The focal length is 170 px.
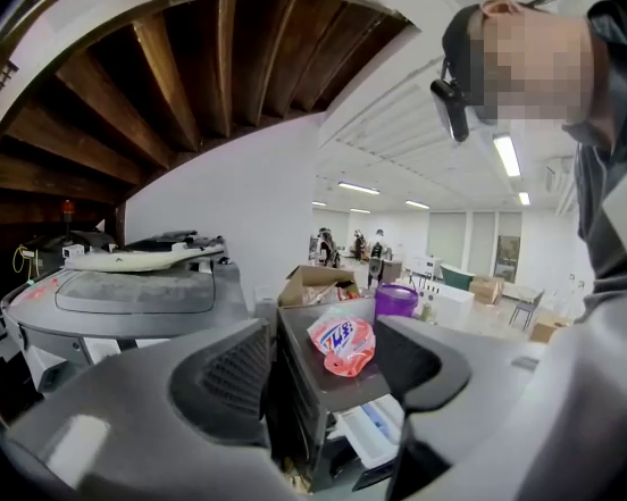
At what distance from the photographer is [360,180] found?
3927 mm

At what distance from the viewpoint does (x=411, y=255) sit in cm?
621.5

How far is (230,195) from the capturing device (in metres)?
1.331

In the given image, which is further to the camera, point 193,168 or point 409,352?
point 193,168

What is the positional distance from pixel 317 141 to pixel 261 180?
75.0 centimetres

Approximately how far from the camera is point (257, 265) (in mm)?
1533

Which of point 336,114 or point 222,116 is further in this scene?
point 336,114

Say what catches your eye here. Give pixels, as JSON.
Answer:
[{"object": "white detergent drawer", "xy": [378, 425]}]

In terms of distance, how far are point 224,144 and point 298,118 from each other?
778mm

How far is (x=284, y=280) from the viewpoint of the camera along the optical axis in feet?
5.521

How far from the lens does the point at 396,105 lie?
1.306m

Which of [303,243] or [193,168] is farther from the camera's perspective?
[303,243]

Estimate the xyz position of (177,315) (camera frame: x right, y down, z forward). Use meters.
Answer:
(-0.270, 0.133, 0.284)

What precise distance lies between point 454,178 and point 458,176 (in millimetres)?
143

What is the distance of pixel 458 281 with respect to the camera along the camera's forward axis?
14.135 ft

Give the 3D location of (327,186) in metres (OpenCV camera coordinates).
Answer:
(0.384, -1.735, 4.441)

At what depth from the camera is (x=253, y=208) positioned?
1.440m

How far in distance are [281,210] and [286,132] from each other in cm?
78.0
